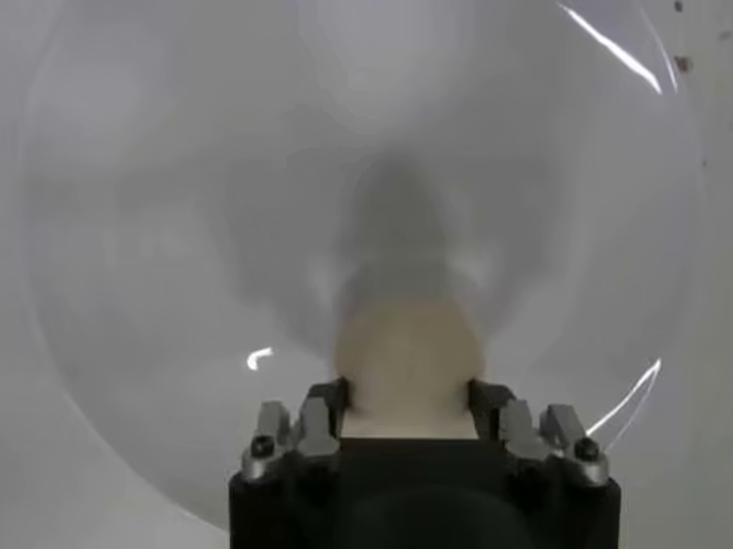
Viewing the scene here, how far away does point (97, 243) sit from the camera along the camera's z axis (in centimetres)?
22.9

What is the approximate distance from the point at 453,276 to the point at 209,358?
0.414ft

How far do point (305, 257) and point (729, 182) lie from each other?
0.759 ft

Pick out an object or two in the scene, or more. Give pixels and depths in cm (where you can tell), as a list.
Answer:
- bun (406,358)
- bare plate (172,224): 23.2 cm

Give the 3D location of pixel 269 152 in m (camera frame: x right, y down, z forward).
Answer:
(-0.046, -0.058, 0.234)

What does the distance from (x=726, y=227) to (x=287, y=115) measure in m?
0.24

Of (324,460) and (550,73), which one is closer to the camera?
(324,460)

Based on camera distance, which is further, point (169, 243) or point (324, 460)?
point (169, 243)

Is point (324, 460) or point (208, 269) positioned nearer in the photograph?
point (324, 460)

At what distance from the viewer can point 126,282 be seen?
0.759 ft

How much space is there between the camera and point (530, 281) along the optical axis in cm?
24.9

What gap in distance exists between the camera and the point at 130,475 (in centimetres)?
24.4

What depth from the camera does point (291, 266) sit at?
24.0 centimetres

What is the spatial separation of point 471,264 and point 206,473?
16.8 centimetres

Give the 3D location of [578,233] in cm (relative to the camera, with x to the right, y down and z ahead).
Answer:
(10.9, -2.1, 24.6)

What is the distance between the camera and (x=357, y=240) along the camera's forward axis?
0.24 m

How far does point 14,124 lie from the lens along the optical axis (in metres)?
0.23

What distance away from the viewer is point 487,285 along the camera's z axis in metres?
0.25
